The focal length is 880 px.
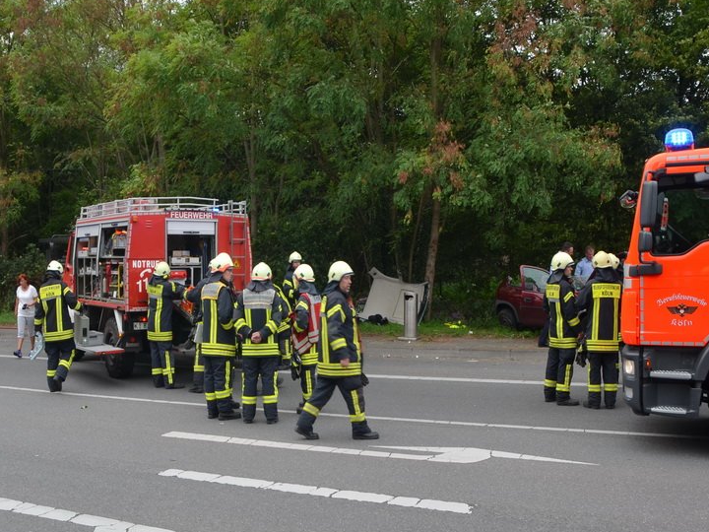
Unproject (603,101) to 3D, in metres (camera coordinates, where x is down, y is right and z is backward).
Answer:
(-3.48, 5.28, -19.18)

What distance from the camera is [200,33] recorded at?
691 inches

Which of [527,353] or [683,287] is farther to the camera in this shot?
[527,353]

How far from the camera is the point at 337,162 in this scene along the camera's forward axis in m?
18.7

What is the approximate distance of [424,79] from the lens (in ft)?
59.8

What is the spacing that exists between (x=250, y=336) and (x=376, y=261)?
11.7m

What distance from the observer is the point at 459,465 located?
7.27 m

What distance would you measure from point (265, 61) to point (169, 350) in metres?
7.96

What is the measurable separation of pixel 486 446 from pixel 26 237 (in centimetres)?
2436

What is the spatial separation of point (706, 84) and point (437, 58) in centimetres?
581

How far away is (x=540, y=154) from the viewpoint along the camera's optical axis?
15895mm

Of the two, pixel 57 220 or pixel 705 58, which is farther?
pixel 57 220

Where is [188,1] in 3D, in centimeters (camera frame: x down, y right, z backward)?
(-602, -378, -1996)

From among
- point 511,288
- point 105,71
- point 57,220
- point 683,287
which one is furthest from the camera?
point 57,220

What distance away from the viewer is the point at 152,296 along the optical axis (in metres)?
12.0

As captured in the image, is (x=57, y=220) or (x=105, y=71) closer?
(x=105, y=71)

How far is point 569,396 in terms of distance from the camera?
33.4ft

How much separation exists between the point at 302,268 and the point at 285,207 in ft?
37.6

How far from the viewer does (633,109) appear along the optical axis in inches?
741

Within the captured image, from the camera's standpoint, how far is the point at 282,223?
2098 cm

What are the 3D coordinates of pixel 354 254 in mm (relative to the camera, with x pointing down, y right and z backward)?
(-271, 6, -21322)

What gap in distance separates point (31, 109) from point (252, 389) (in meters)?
17.5

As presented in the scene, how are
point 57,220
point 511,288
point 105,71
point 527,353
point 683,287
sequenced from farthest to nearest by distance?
point 57,220
point 105,71
point 511,288
point 527,353
point 683,287
